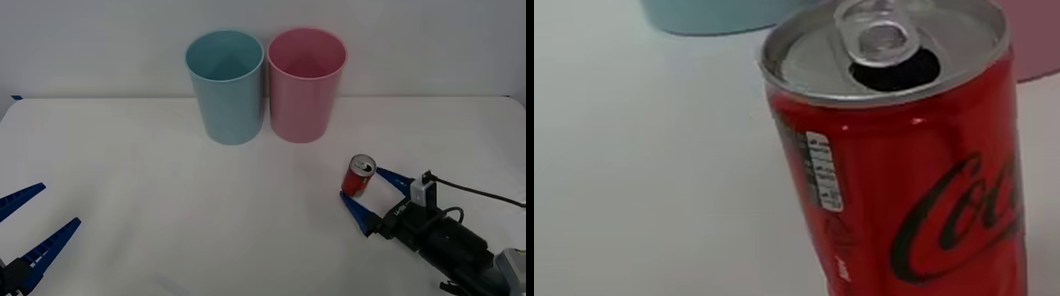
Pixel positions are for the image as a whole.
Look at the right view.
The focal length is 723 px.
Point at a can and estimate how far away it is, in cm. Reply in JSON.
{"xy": [907, 209], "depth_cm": 14.3}
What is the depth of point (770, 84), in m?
0.142
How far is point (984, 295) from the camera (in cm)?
16.1
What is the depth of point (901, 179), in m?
0.139
